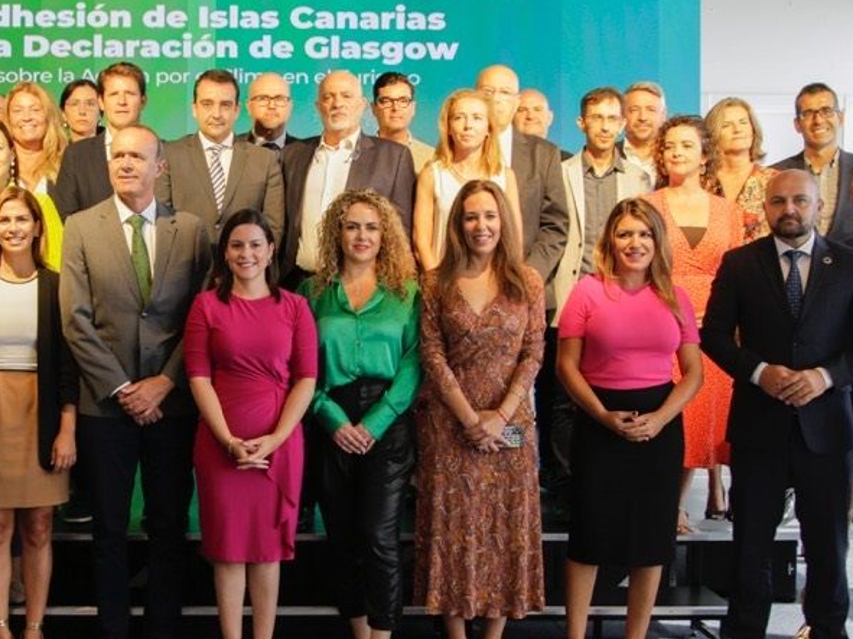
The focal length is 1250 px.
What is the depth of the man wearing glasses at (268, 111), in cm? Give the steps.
Endpoints: (273, 72), (263, 147)
Physical span ≈ 32.4 cm
Span in the image = √((273 - 263)² + (147 - 72)²) = 76 px
Depth = focal length × physical span / span in the image = 1250 × 32.4 / 76 = 532.9 cm
